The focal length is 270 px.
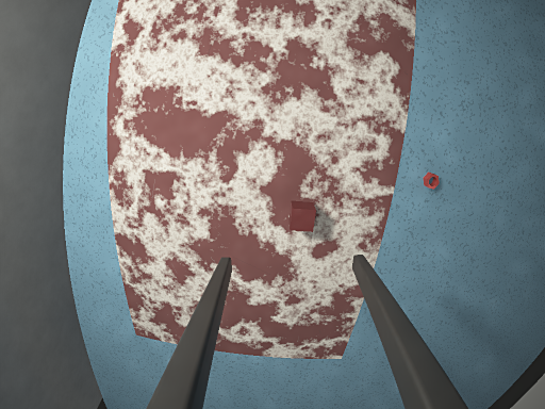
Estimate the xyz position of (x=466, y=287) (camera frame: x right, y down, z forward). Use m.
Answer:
(0.289, 0.123, 0.323)

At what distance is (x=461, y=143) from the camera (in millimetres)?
257

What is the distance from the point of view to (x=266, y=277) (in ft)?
1.034

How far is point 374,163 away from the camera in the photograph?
0.880 feet

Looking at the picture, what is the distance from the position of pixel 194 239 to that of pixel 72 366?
821mm

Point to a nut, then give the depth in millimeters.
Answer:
(434,181), 269 millimeters

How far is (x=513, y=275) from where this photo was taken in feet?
1.048

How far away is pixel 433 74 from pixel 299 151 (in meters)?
0.172

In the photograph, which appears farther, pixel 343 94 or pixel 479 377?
pixel 479 377

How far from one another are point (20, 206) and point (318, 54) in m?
0.587

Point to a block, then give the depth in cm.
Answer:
(301,216), 26.4 cm

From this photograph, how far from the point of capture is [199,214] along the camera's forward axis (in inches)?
11.43

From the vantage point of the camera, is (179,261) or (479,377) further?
(479,377)

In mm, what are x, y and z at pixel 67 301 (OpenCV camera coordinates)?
(-591, 281, 601)

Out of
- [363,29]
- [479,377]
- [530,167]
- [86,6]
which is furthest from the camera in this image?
[479,377]

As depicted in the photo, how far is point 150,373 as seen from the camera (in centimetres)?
39.6

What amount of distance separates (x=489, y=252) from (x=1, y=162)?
0.804m

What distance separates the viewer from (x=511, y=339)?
37.7 centimetres

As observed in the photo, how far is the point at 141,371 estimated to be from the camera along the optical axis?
397 millimetres
